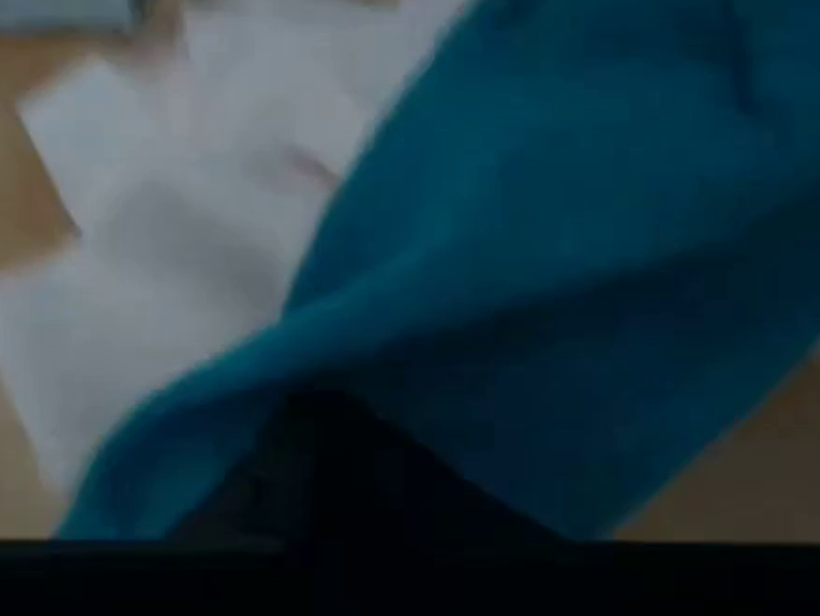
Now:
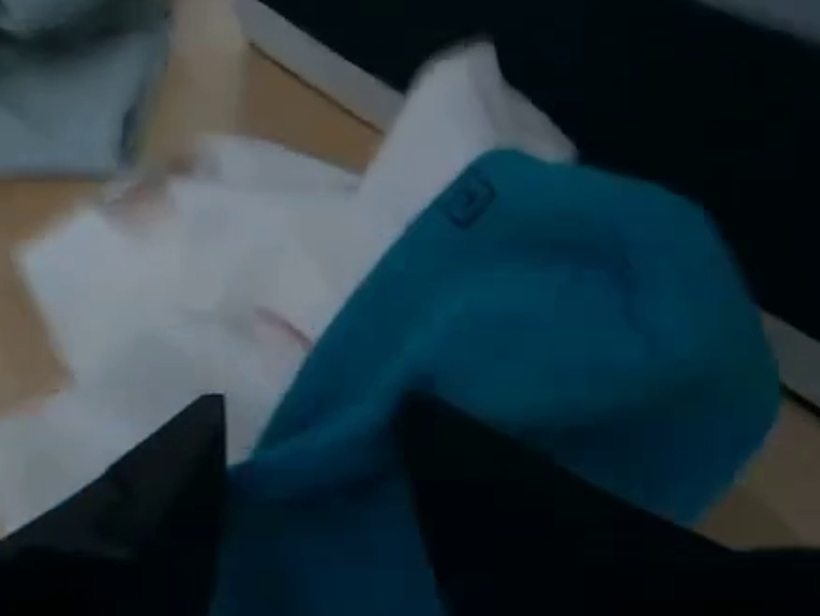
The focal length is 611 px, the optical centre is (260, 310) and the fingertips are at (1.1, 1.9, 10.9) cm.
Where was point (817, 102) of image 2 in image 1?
out of view
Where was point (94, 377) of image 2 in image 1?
[98, 226]
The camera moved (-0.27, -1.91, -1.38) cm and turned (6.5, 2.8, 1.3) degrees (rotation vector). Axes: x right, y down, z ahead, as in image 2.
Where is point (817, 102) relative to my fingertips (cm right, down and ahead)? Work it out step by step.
Match in image 1: out of view, so can't triangulate
Estimated depth ≈ 9.5 cm
Right of the camera ≈ 8.8 cm
Down from the camera ≈ -3.3 cm
Offset = (right, down, depth) - fingertips = (8.8, -3.3, 9.5) - (1.1, 1.9, 10.9) = (7.7, -5.2, -1.4) cm
If I closed now, would that point be between the fingertips? no
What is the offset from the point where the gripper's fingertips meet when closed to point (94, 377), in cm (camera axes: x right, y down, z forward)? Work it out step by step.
Match in image 1: (98, 226)
Lens distortion: small
Without the rotation = (98, 226) rotated by (-6.5, -2.8, -1.3) degrees = (66, 299)
Disparity in y = 299 - 377 = -78 px
Pixels from centre = 299 - 310 = -11 px
Depth = (focal length · move down - pixels from centre · move ahead) / disparity = (611 · (-1.91) - (-11) · (-1.38)) / (-78) = (-1167.01 - 15.18) / (-78) = -1182.19 / (-78) = 15.2 cm
Right of the camera = (x - centre x) · depth / focal length = (94 - 260) · 15.2 / 611 = -4.1 cm
Down from the camera = (y - centre y) · depth / focal length = (377 - 310) · 15.2 / 611 = 1.7 cm
Offset = (right, down, depth) - fingertips = (-4.1, 1.7, 15.2) - (1.1, 1.9, 10.9) = (-5.2, -0.2, 4.3) cm
If I closed now, would that point be between the fingertips? no
